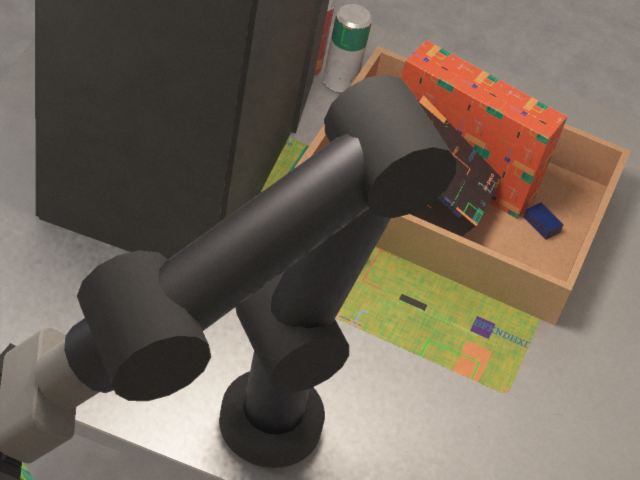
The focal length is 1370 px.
Going straight from the can at (x=347, y=46) to the block at (x=543, y=220) covers thirty-eight centimetres.
The estimated depth of the block at (x=543, y=220) from the camera is one hundred ninety-two centimetres.
Of the pair pixel (x=235, y=277) and pixel (x=22, y=122), the one farther out is pixel (x=22, y=122).
